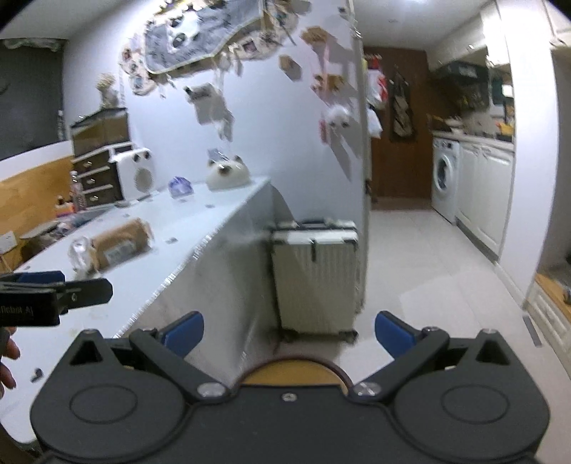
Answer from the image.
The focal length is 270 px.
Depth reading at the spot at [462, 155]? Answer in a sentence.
Along the camera's viewing axis, the spot at [462, 155] is 192.2 cm out.

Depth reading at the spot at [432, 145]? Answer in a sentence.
Along the camera's viewing axis, the spot at [432, 145] is 267.5 cm out.

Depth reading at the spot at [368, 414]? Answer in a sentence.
Along the camera's viewing axis, the spot at [368, 414] is 4.7 cm out.

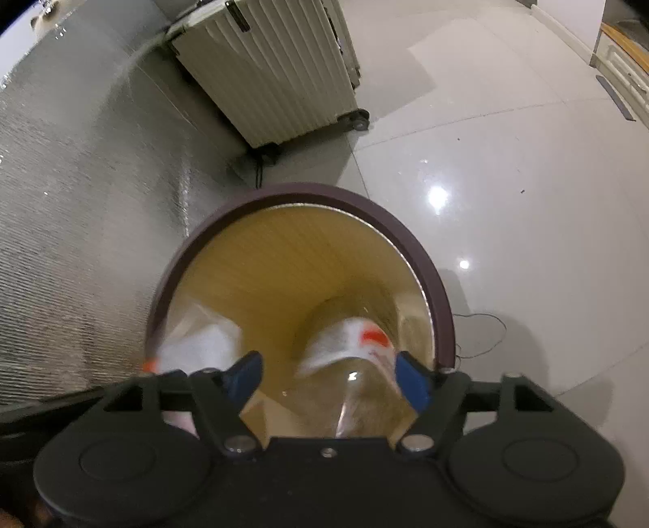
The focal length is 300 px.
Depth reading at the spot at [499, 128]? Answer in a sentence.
Along the camera's viewing axis, the spot at [499, 128] is 71.1 cm out.

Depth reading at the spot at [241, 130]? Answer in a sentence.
Along the camera's viewing axis, the spot at [241, 130] is 74.3 cm out.

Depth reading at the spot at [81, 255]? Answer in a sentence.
Along the camera's viewing axis, the spot at [81, 255] is 23.3 cm out.

